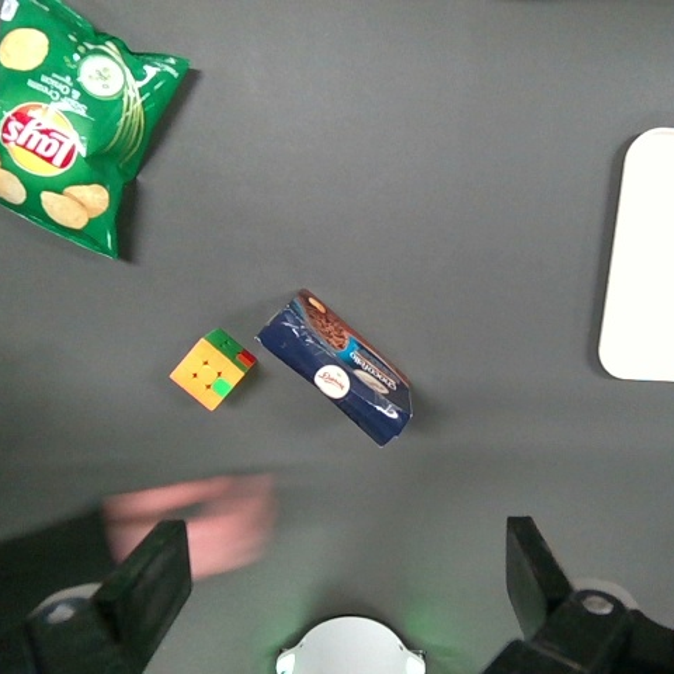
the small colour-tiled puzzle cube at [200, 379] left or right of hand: Left.
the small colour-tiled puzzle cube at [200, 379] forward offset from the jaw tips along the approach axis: 0.37m.
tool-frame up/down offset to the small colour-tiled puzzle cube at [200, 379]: Down: 0.04m.
